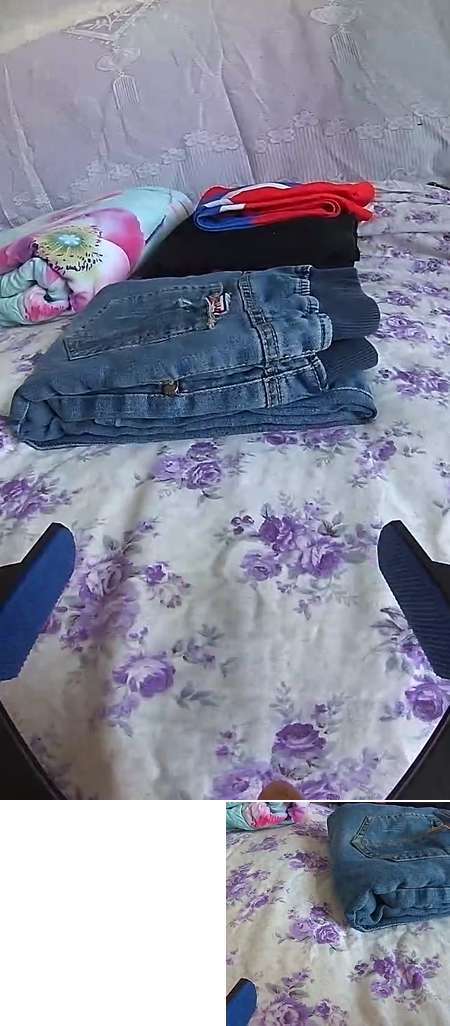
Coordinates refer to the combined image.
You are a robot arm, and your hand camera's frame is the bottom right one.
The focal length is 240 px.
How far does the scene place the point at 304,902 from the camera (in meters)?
0.212

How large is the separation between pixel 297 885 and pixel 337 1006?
4.84 inches

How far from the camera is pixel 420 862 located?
0.648 feet

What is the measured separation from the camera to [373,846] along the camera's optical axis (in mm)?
223

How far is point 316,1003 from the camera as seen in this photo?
14.4cm

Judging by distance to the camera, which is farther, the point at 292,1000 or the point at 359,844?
the point at 359,844

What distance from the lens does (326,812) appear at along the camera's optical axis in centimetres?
40.8

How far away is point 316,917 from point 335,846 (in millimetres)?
77

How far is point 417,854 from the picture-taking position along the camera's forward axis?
0.208 metres

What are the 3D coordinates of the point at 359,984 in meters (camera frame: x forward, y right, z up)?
(0.163, 0.015, -0.049)

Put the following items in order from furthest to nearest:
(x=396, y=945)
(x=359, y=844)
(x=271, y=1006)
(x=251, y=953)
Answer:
(x=359, y=844) → (x=396, y=945) → (x=251, y=953) → (x=271, y=1006)

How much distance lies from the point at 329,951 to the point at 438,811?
21.3cm

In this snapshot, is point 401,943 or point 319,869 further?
point 319,869

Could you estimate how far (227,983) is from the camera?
14.8 centimetres

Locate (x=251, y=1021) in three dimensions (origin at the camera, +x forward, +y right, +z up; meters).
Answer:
(0.129, -0.053, -0.064)

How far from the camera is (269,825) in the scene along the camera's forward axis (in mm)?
339

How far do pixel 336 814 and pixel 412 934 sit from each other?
170mm
